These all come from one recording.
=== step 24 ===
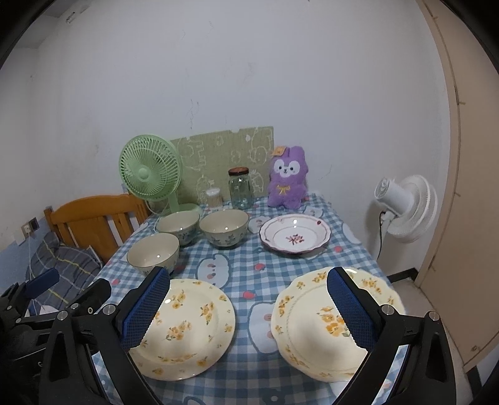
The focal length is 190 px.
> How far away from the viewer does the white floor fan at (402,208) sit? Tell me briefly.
I'd estimate 22.0 inches.
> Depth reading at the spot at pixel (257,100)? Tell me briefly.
It's about 23.9 inches away.
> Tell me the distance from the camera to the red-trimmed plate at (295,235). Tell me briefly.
Around 19.2 inches.
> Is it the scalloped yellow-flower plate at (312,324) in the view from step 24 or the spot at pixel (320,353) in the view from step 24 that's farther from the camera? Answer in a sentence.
The scalloped yellow-flower plate at (312,324) in the view from step 24 is further.
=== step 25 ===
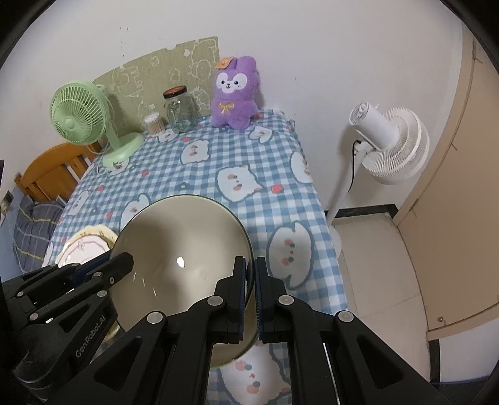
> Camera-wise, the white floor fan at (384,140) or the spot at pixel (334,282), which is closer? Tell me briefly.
The spot at pixel (334,282) is closer.
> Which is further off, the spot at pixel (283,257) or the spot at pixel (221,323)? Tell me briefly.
The spot at pixel (283,257) sits farther back.
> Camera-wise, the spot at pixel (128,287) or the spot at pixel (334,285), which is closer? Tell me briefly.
Closer: the spot at pixel (128,287)
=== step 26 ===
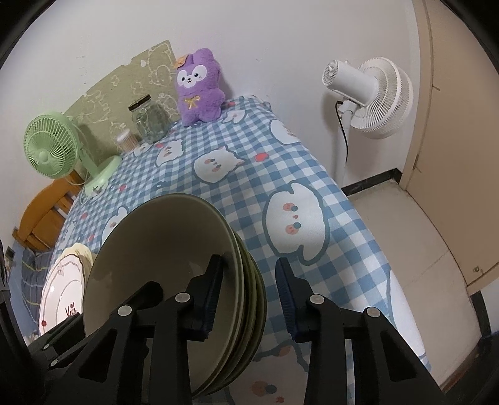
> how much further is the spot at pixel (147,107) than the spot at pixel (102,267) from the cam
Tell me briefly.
By about 12.1 inches.
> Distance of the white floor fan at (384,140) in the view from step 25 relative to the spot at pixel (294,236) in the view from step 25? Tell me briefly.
Best guess: 17.9 inches.
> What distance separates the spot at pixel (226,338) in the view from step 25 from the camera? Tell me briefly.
About 2.6 inches.
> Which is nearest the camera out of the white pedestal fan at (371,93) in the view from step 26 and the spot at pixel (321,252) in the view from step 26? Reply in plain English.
The spot at pixel (321,252) in the view from step 26, it seems.
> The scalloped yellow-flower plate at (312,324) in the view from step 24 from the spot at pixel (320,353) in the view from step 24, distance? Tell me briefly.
~2.2 inches
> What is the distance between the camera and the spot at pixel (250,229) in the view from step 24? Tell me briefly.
That's 21.7 inches.
